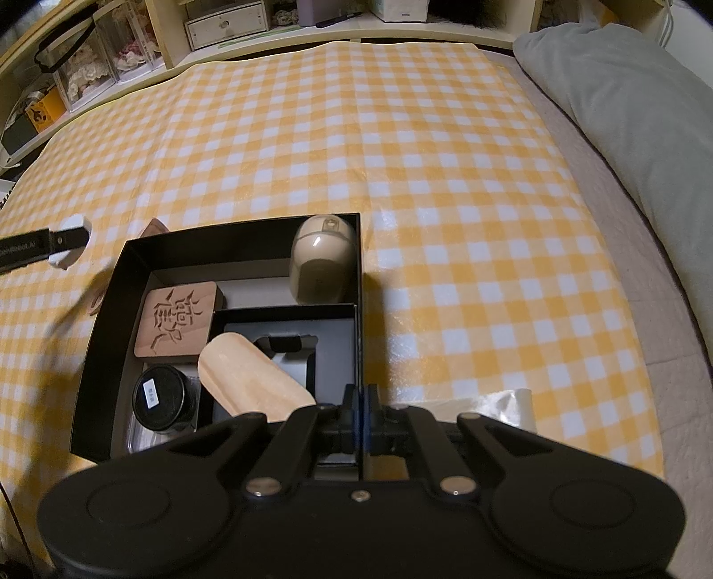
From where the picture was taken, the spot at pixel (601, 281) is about 11.8 inches away.
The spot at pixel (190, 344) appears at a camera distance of 9.2 inches.
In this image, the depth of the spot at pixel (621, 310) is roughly 11.3 inches.
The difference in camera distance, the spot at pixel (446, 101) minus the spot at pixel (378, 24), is -3.4 inches.
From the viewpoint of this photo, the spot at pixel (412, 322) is 11.1 inches away.
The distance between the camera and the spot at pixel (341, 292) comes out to 10.1 inches.
